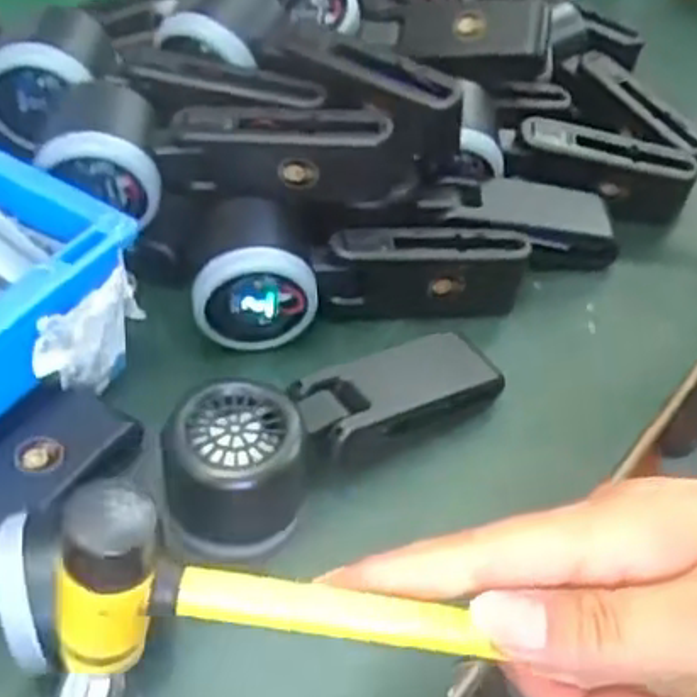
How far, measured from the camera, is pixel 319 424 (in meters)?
0.42

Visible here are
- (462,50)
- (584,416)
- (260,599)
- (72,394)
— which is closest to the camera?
(260,599)

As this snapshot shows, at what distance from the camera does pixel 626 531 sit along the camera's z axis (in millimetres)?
270

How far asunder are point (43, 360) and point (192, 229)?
0.11 m

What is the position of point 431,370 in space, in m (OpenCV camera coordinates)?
(0.038, 0.010, 0.462)

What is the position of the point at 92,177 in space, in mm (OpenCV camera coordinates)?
(-117, -78, 467)

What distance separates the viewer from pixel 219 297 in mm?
470

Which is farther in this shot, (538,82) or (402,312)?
(538,82)

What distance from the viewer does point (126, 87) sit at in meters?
0.49

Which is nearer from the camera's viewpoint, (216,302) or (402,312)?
(216,302)

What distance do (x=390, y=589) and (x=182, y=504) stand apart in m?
0.15

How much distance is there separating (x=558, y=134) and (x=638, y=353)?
133 millimetres

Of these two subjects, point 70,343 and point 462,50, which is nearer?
point 70,343

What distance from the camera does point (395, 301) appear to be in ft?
1.68

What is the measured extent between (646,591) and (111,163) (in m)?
0.31

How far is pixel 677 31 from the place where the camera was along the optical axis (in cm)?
74.7

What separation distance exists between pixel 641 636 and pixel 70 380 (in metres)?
0.28

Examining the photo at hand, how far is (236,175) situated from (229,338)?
0.08 m

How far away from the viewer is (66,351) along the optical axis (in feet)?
1.42

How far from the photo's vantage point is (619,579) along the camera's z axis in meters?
0.27

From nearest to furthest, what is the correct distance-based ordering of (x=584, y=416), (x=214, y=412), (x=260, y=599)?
(x=260, y=599), (x=214, y=412), (x=584, y=416)

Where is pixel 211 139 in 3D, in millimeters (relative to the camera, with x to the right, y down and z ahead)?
(-63, -96, 472)

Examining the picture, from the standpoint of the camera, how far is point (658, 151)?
1.901ft
